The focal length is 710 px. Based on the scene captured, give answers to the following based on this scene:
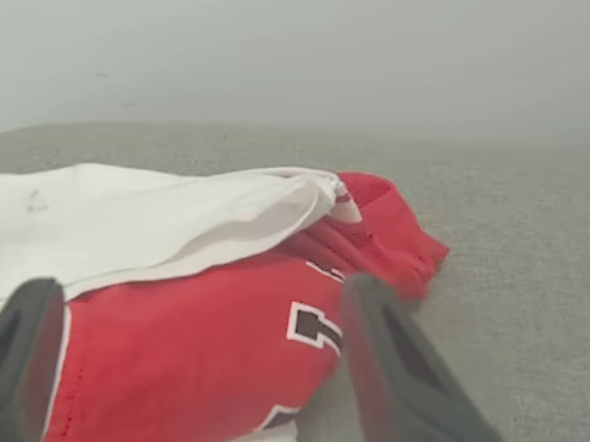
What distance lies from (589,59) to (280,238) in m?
0.435

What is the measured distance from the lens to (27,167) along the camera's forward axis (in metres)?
0.410

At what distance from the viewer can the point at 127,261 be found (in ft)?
0.751

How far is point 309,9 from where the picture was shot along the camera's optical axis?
0.575m

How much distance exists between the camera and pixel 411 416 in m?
0.080

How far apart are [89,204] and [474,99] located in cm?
42.4

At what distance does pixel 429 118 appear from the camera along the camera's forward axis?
0.618 meters

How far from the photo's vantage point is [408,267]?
29.2 cm

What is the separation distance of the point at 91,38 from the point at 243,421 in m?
0.486

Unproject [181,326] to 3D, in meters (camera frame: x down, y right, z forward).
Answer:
(0.032, -0.034, 0.209)

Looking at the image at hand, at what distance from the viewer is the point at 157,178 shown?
0.882 feet

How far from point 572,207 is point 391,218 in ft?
0.432

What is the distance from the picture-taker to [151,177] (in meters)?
0.269

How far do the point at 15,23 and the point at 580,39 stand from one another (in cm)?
47.2

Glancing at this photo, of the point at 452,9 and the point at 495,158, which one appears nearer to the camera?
the point at 495,158

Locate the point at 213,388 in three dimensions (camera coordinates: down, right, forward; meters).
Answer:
(0.049, -0.024, 0.203)

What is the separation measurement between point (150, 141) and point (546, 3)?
327mm

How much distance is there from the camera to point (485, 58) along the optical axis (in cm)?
58.3

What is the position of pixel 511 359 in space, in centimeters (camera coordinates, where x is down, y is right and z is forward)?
(5.5, 8.5, 28.3)
